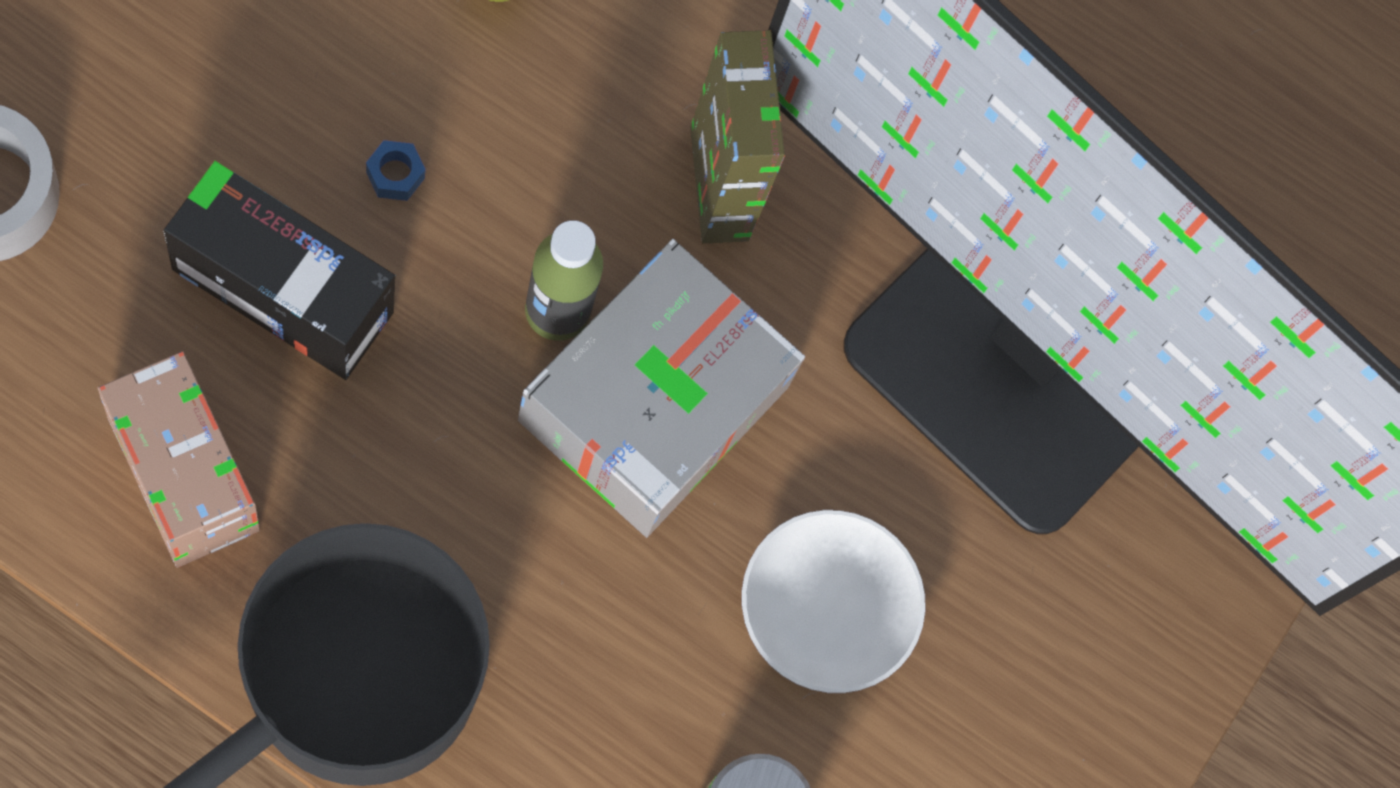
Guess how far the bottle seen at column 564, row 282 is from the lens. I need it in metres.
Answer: 1.86 meters.
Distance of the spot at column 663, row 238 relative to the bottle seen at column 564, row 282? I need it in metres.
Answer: 0.17 meters.
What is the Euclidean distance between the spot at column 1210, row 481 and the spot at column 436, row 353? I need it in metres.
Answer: 0.57 meters.
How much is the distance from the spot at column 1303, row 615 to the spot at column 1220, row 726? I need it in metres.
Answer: 0.77 meters.
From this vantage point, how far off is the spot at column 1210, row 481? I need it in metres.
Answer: 1.88 meters.
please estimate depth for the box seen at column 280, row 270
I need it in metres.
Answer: 1.87 meters.
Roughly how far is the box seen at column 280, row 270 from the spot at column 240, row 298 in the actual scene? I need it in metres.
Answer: 0.06 meters.
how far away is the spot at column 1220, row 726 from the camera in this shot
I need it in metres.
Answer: 1.96 meters.
